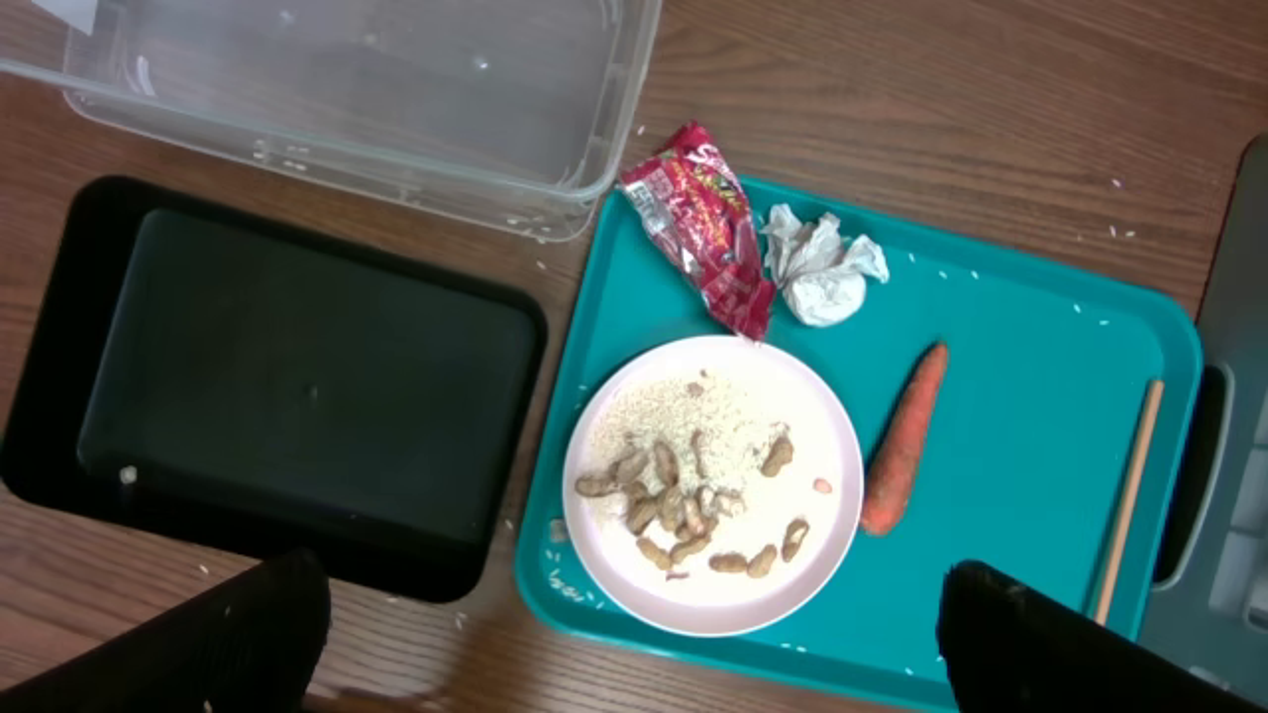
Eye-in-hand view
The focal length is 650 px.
* **distance from camera to the black tray at (280, 369):** 39.4 cm
* **the plate at (749, 605) breadth:** 18.4 cm
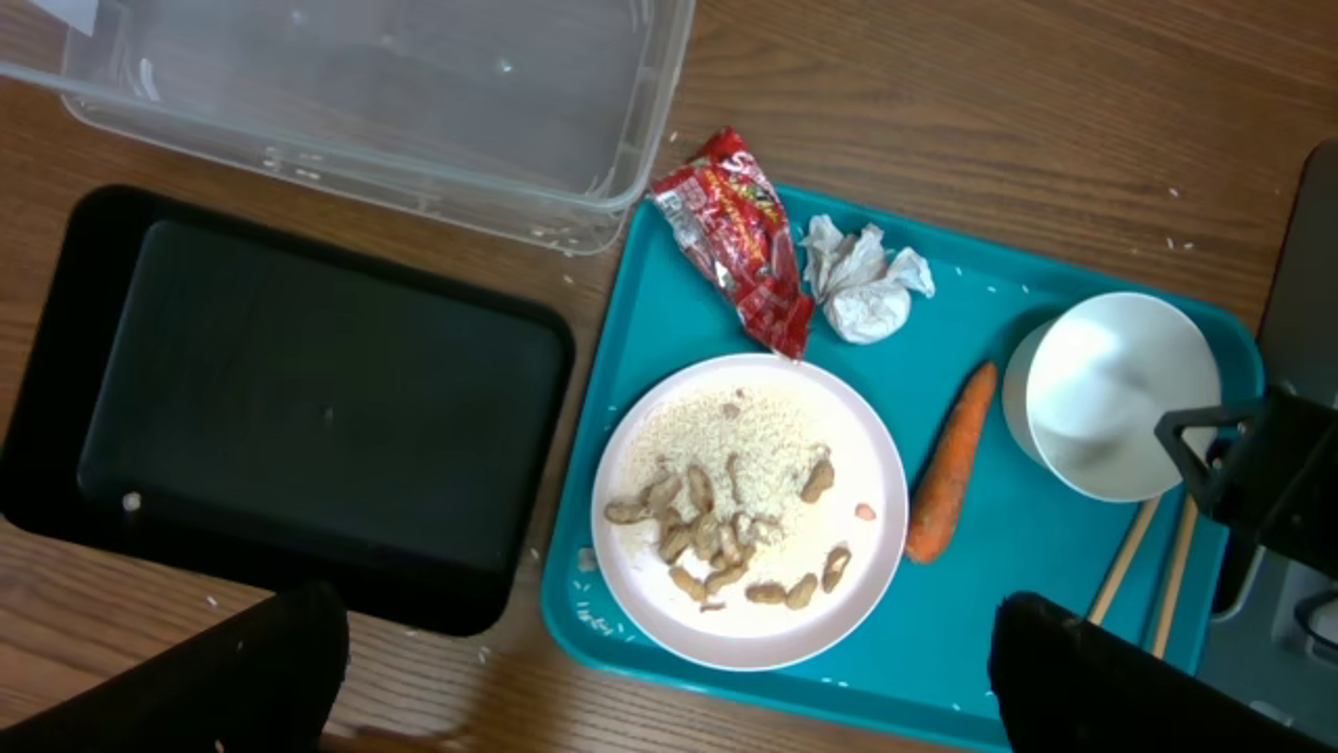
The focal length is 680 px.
* **distance from camera to the plate at (749, 636):** 40.8 cm
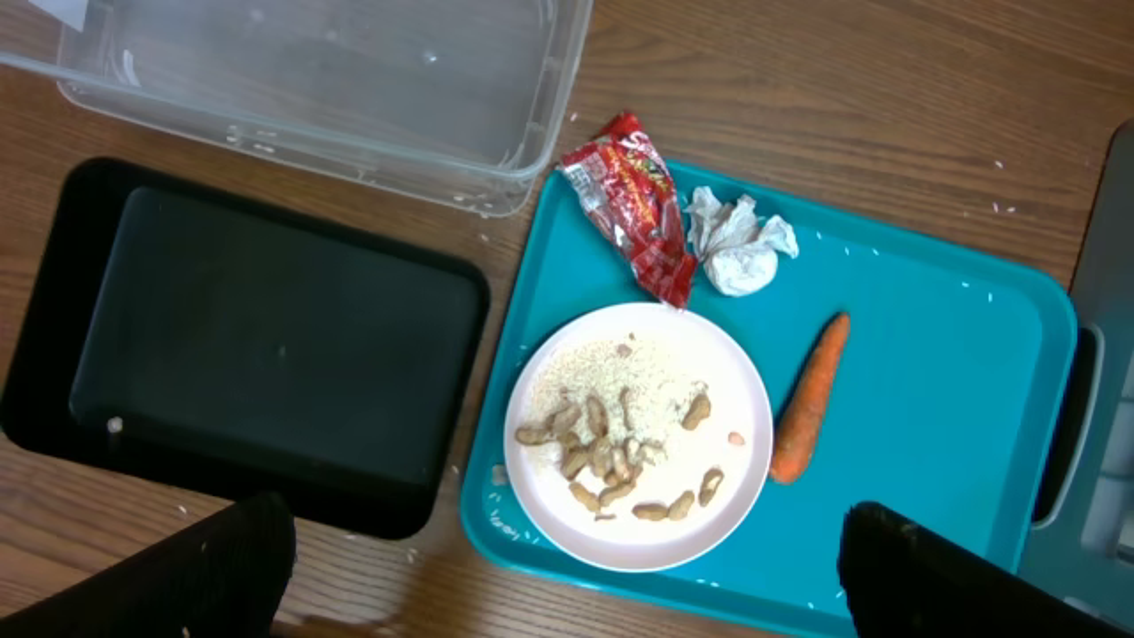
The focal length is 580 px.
* **distance from camera to the plate at (628, 543):** 40.6 cm
